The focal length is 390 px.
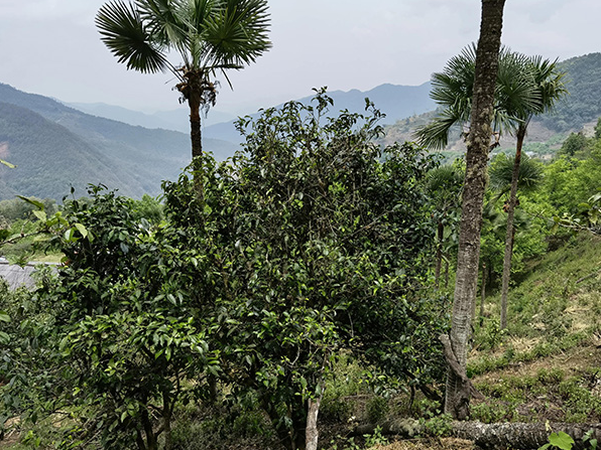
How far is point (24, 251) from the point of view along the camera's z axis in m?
2.19

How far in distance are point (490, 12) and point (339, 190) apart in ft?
9.25

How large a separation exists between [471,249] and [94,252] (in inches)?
179

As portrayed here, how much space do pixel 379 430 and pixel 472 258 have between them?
8.14ft

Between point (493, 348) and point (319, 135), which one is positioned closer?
point (319, 135)

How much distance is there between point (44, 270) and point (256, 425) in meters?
3.20

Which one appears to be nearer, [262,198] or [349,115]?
[262,198]

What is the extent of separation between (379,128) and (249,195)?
2.09 m

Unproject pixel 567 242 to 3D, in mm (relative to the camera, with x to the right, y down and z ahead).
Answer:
(19593, 1266, 28614)

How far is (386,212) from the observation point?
5244 mm

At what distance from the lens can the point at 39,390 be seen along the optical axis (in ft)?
15.9

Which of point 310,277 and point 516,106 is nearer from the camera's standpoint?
point 310,277

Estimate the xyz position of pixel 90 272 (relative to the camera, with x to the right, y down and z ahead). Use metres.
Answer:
(-2.30, 0.52, 4.31)

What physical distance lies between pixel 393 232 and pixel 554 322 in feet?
29.0

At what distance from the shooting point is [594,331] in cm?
863

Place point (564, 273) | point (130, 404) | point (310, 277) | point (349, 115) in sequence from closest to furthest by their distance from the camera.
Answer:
point (130, 404)
point (310, 277)
point (349, 115)
point (564, 273)

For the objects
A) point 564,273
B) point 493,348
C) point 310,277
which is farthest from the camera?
point 564,273

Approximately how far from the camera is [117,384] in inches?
168

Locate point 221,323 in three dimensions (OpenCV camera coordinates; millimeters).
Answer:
(-855, 1069, 4239)

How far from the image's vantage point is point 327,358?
173 inches

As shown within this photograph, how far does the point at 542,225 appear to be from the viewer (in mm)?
24657

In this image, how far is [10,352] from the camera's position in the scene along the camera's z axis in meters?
4.95

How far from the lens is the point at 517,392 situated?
611 cm
